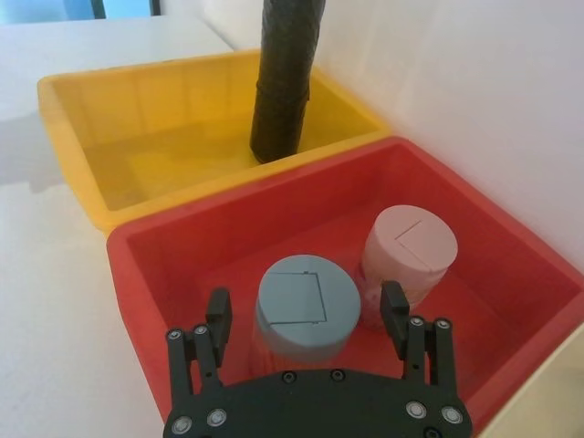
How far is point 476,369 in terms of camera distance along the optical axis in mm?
235

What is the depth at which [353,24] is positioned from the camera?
32.8 centimetres

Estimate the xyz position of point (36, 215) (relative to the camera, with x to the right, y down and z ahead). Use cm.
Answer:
(-20.0, -0.3, 27.6)

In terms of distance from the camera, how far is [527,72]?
0.742 feet

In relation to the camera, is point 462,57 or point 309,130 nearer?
point 462,57

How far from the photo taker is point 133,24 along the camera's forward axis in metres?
0.530

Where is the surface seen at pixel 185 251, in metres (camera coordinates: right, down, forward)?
(-0.068, 0.021, 0.228)

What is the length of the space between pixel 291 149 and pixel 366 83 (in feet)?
0.315

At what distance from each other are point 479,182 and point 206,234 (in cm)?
20.9

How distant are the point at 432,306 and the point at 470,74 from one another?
170 millimetres

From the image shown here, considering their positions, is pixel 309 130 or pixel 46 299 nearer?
pixel 46 299

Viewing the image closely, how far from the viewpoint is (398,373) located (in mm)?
230

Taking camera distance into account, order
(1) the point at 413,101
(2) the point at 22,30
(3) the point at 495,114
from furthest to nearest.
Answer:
(2) the point at 22,30, (1) the point at 413,101, (3) the point at 495,114

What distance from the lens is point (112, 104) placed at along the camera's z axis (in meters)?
0.318

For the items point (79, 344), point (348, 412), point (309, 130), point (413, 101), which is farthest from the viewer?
point (309, 130)

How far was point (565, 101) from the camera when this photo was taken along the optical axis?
0.705ft

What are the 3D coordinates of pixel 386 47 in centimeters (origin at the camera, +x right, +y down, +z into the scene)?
(8.0, -14.8, 30.8)

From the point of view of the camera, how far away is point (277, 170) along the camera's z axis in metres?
0.247

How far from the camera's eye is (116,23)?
1.722 ft

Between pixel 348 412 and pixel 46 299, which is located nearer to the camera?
pixel 348 412

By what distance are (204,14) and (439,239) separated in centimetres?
55.3

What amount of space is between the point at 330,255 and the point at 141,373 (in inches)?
6.04
